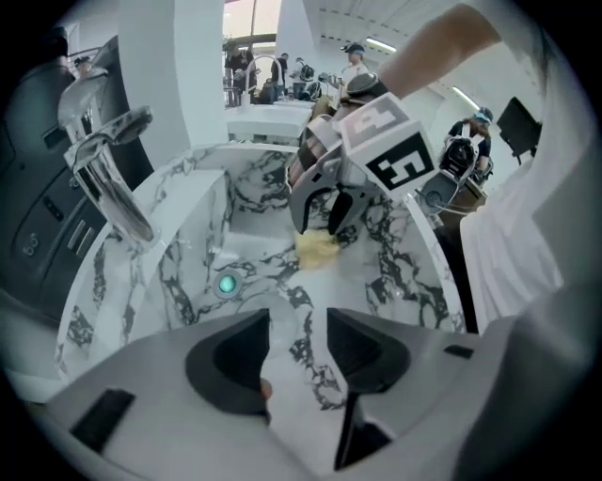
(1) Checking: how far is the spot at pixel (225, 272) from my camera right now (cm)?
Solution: 25.7 cm
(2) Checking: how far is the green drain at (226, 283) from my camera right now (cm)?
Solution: 24.4 cm
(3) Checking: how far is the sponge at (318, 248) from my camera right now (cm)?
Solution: 28.7 cm
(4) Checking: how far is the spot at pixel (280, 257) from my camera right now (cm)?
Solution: 28.8 cm
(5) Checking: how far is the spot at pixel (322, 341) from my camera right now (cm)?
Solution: 20.5 cm
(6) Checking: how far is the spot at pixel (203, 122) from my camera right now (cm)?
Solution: 29.4 cm
